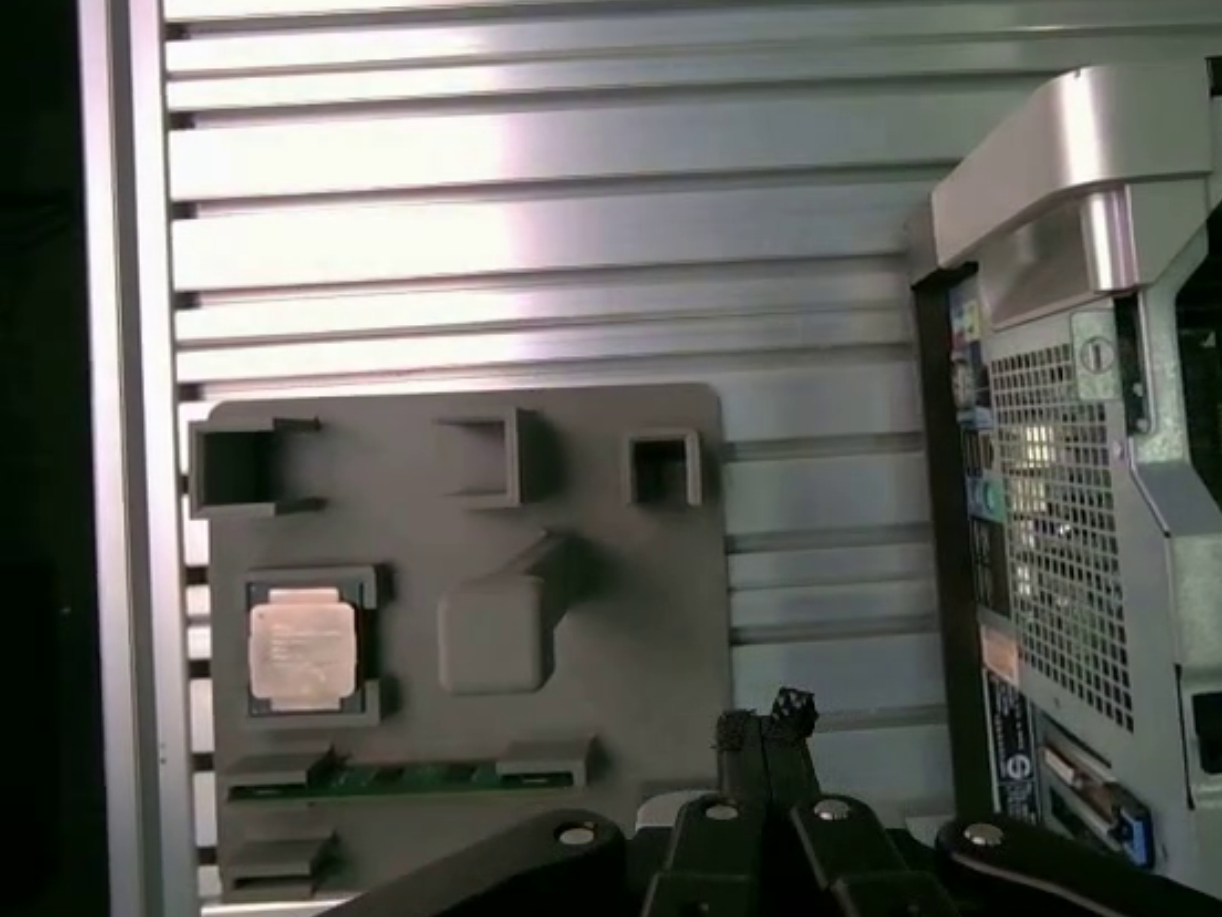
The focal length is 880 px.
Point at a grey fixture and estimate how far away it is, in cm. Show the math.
Location: (589, 510)
Opposite edges: (214, 651), (729, 626)
Span in pixels = sqrt((729 - 214)^2 + (651 - 626)^2) = 516 px
Actual span ≈ 21.9 cm
Distance = focal length * actual span / span in pixels = 880 * 21.9 / 516 = 37.3 cm
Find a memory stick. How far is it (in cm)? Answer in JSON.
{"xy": [421, 774], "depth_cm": 35.8}
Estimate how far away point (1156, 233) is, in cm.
22.0
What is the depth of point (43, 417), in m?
1.205
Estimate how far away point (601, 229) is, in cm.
38.4
